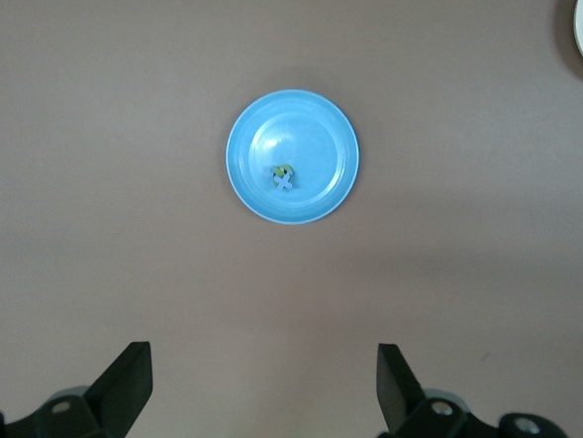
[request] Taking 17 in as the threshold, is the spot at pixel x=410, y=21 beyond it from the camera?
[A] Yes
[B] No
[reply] [A] Yes
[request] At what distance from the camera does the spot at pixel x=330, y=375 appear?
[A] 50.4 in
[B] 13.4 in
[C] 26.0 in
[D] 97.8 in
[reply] [C] 26.0 in
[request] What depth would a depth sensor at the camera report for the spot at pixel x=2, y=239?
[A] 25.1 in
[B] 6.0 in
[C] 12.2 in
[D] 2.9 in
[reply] [A] 25.1 in
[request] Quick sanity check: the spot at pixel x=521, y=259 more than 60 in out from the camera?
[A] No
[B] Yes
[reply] [A] No
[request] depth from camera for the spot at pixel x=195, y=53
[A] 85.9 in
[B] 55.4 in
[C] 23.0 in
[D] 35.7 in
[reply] [C] 23.0 in
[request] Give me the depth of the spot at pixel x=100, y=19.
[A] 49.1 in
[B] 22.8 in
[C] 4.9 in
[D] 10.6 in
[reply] [B] 22.8 in
